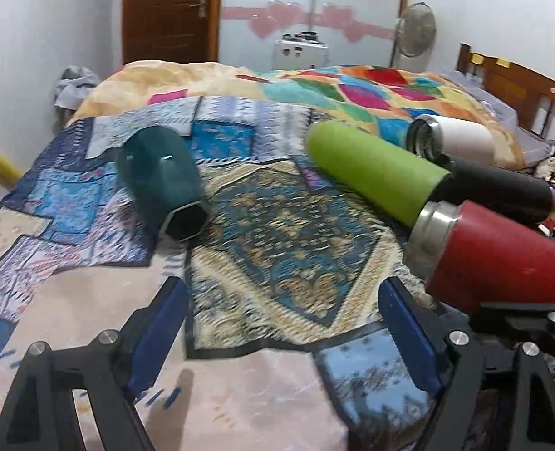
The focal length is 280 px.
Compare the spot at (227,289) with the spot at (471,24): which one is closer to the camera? the spot at (227,289)
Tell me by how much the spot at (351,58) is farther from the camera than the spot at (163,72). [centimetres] 125 centimetres
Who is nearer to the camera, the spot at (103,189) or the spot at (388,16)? the spot at (103,189)
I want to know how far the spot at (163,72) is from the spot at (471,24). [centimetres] 182 centimetres
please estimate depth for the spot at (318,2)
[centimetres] 159 centimetres
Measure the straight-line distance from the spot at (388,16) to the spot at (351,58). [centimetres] 53 centimetres
